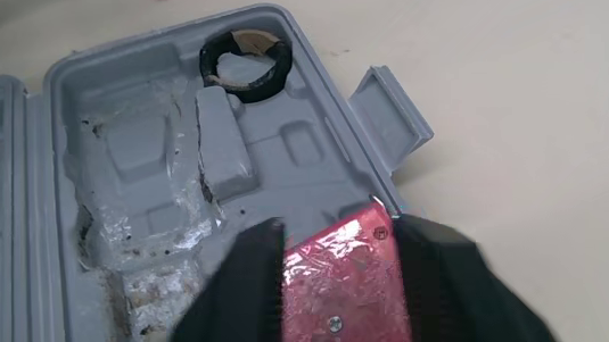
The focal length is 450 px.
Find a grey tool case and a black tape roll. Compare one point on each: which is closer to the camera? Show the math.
Grey tool case: at (90, 199), depth ≈ 18.9 cm
Black tape roll: at (239, 42), depth ≈ 22.5 cm
Compare the depths: 18.9 < 22.5
Closer to the camera: grey tool case
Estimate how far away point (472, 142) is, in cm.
21.2
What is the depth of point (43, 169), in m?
0.187
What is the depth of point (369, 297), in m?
0.137
